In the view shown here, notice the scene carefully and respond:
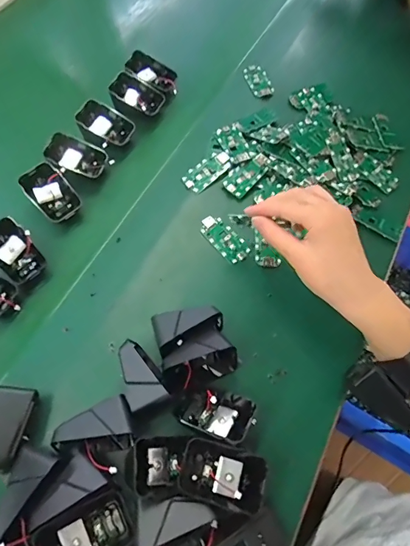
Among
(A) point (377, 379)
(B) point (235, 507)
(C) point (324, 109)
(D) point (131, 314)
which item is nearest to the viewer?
(B) point (235, 507)

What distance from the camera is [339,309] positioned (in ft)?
1.215

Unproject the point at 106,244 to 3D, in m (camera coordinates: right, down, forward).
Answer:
(-0.111, -0.032, 0.455)

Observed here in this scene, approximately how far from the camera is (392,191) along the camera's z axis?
510 mm

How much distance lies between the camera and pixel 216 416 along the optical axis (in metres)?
0.363

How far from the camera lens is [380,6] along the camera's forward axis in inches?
26.37

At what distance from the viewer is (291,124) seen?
52.7 cm

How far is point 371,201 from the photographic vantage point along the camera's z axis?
49.2 cm

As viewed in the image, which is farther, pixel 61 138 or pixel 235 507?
pixel 61 138

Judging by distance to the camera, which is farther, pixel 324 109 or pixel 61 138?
pixel 324 109

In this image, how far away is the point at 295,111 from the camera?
55.6 centimetres

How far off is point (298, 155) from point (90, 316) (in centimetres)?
31.3

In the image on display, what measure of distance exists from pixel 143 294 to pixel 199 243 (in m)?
0.087

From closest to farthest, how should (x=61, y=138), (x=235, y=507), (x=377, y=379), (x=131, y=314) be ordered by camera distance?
(x=235, y=507) → (x=377, y=379) → (x=131, y=314) → (x=61, y=138)

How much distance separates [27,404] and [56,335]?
0.087 m

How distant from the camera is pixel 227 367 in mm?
388

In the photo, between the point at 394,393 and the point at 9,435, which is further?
the point at 394,393

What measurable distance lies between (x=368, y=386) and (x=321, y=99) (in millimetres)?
398

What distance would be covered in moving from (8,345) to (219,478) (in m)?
0.246

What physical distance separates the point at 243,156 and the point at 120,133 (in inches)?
6.51

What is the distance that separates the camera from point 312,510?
1.402ft

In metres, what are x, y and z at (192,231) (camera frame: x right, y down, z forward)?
(-0.014, -0.047, 0.464)

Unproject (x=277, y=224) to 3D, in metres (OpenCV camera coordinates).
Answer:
(0.069, -0.046, 0.380)
